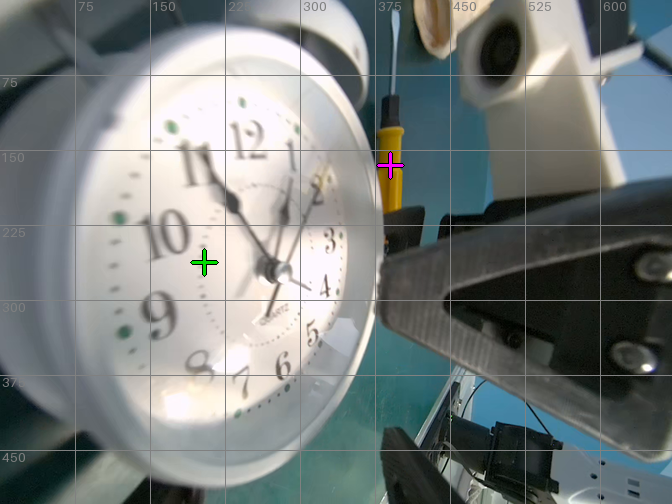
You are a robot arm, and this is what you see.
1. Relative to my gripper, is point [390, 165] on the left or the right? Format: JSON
{"estimate": "right"}
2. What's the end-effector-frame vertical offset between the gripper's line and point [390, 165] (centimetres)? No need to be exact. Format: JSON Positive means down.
{"down_cm": -6}
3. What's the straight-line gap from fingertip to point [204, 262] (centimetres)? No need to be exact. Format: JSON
{"estimate_cm": 6}
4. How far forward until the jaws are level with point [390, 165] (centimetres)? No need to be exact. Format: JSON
{"estimate_cm": 14}
